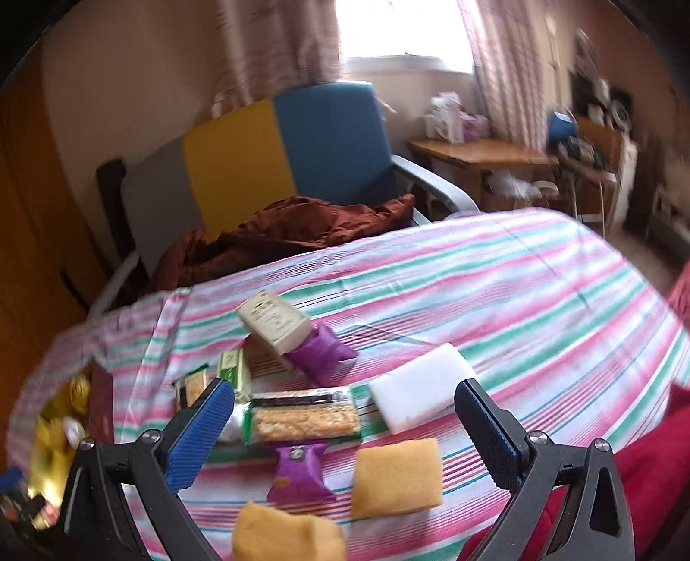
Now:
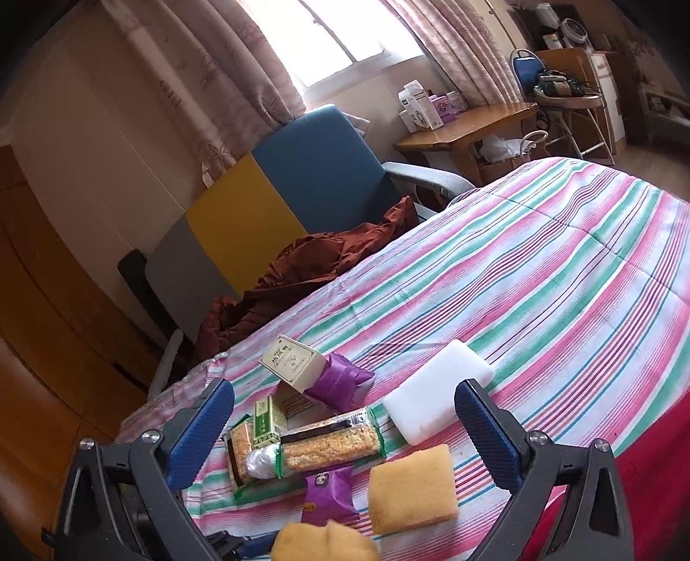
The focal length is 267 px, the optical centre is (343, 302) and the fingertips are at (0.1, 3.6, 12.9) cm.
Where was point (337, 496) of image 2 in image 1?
[314, 473]
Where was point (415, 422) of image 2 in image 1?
[401, 411]
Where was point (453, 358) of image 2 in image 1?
[445, 360]
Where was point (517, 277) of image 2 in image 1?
[508, 306]
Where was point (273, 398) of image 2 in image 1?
[242, 353]
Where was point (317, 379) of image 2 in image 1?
[300, 345]
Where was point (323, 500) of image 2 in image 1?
[299, 476]
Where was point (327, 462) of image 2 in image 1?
[302, 435]
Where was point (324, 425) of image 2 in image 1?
[303, 396]
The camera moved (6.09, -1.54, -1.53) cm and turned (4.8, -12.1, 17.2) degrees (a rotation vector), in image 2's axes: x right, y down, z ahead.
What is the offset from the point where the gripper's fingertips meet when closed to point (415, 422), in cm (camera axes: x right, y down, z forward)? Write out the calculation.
Same point in image 1: (401, 411)
Lens distortion: large, but it has little effect on this depth
With the camera's turn undone = (401, 411) rotated by (-4.8, 12.1, -17.2) degrees = (505, 415)
Disparity in x = 505 - 415 = 90 px
Pixels from centre = 505 - 343 = 162 px
Depth = (focal length * move right - pixels from centre * move ahead) / disparity = (267 * 6.09 - 162 * (-1.53)) / 90 = (1626.03 - (-247.86)) / 90 = 1873.89 / 90 = 20.8 cm
Right of the camera: about 6.2 cm
Down from the camera: about 10.4 cm
From the fingertips = (right, down, depth) - fingertips = (6.2, 10.4, 20.8) - (0.1, 3.6, 12.9) = (6.1, 6.8, 7.9) cm
If I closed now, would that point be between the fingertips? no
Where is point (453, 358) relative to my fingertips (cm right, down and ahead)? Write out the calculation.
Same point in image 1: (445, 360)
Lens distortion: small
With the camera's turn undone = (445, 360) rotated by (-4.8, 12.1, -17.2) degrees = (537, 345)
Disparity in x = 537 - 453 = 84 px
Pixels from centre = 537 - 343 = 194 px
Depth = (focal length * move right - pixels from centre * move ahead) / disparity = (267 * 6.09 - 194 * (-1.53)) / 84 = (1626.03 - (-296.82)) / 84 = 1922.85 / 84 = 22.9 cm
Right of the camera: about 10.2 cm
Down from the camera: about 5.2 cm
From the fingertips = (right, down, depth) - fingertips = (10.2, 5.2, 22.9) - (0.1, 3.6, 12.9) = (10.1, 1.6, 10.0) cm
If I closed now, would that point be between the fingertips? no
